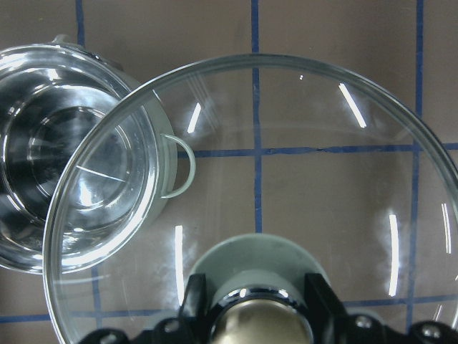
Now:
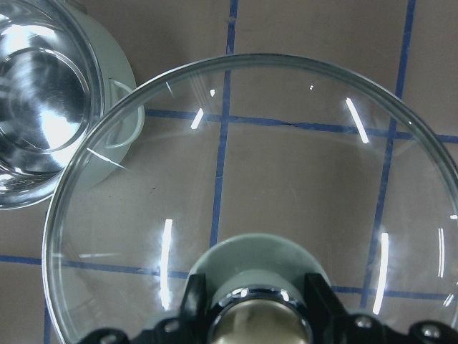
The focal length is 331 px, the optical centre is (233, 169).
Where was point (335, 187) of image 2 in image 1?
[370, 204]
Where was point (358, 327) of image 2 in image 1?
on the gripper
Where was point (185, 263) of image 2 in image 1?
hidden
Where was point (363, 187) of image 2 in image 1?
[396, 201]
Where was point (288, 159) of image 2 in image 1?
[322, 183]
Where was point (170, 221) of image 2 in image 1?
hidden
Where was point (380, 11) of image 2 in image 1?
[392, 36]
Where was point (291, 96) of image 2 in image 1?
[318, 123]
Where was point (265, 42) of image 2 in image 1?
[288, 76]
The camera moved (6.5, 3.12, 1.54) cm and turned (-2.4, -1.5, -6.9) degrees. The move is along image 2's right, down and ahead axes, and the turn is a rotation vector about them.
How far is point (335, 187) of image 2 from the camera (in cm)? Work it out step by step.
Same point in image 1: (370, 204)
Lens distortion: small
Corrected for the turn = (370, 204) rotated by (2.4, 1.5, 6.9) degrees = (375, 207)
Shift in x = 375 - 335 = 40 px
Pixels from centre = 375 - 233 = 142 px
Depth = (focal length * move right - pixels from centre * move ahead) / shift = (331 * 6.5 - 142 * 1.54) / 40 = (2151.5 - 218.68) / 40 = 1932.82 / 40 = 48.3 cm
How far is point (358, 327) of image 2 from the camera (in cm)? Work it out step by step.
Same point in image 1: it moves with the camera, so can't triangulate
Depth ≈ 10.7 cm
